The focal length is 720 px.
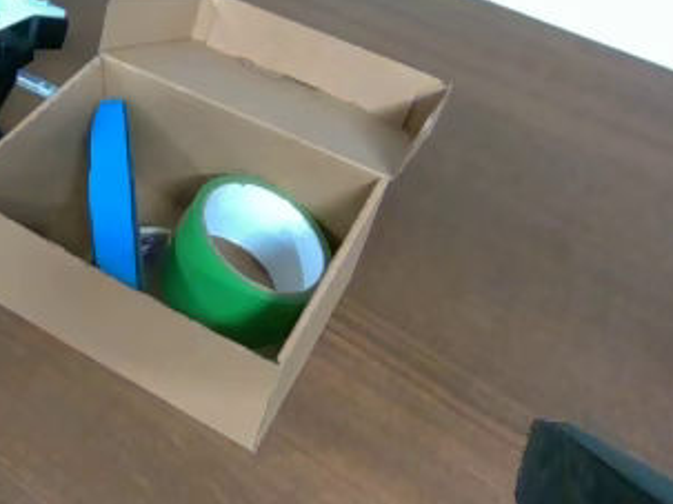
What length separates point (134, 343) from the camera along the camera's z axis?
361 mm

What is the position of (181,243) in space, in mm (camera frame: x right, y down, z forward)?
(-86, -5, 394)

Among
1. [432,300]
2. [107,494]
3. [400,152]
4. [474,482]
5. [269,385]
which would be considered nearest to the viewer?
[269,385]

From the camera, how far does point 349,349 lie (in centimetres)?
45.2

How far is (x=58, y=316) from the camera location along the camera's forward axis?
14.91 inches

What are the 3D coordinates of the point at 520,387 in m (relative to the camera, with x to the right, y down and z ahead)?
(0.104, 0.078, 0.463)

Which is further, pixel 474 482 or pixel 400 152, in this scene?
pixel 400 152

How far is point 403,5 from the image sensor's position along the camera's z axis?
68.5cm

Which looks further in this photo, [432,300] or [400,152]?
[432,300]

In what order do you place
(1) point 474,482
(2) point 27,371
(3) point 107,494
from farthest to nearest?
(1) point 474,482 → (2) point 27,371 → (3) point 107,494

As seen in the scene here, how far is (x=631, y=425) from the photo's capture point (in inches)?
18.29

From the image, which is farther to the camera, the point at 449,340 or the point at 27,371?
the point at 449,340

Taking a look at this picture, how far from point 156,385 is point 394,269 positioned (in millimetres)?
182

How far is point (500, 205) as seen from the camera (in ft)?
1.809

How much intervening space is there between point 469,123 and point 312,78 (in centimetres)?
14.4

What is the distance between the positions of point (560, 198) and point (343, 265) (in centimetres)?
23.5

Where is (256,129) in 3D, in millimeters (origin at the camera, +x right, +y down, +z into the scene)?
(-46, -70, 411)

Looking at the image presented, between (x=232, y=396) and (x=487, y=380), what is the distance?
171 millimetres

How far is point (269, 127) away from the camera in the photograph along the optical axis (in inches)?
16.13

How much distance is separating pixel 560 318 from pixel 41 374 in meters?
0.324

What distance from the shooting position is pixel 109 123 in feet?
1.345

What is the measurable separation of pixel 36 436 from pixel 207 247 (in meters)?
0.139

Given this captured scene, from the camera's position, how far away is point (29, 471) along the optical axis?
363 millimetres
